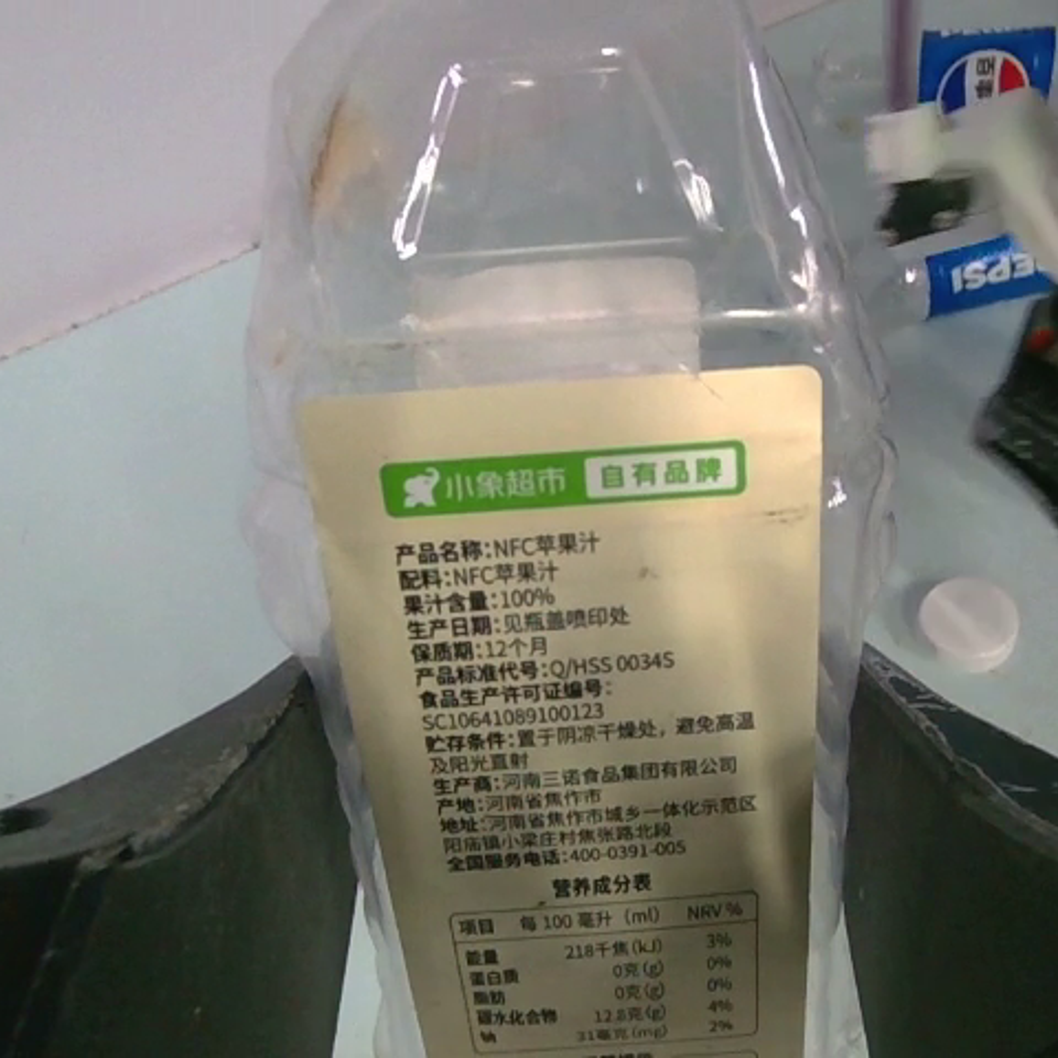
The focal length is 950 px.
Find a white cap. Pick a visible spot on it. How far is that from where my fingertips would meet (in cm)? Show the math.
Where the fingertips would meet: pixel (608, 644), depth ≈ 14.9 cm
White cap: pixel (964, 618), depth ≈ 40.4 cm
Forward = object depth − fingertip depth = 40.4 − 14.9 = 25.5 cm
Right of the fingertips ≈ 14.8 cm
Down from the fingertips ≈ 2.0 cm
Straight-line distance = √(forward² + right² + down²) = √(25.5² + 14.8² + 2.0²) = 29.6 cm
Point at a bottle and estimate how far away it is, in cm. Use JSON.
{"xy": [556, 274], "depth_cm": 9.6}
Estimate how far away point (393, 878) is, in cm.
11.3
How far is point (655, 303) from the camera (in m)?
0.096
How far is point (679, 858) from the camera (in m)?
0.112
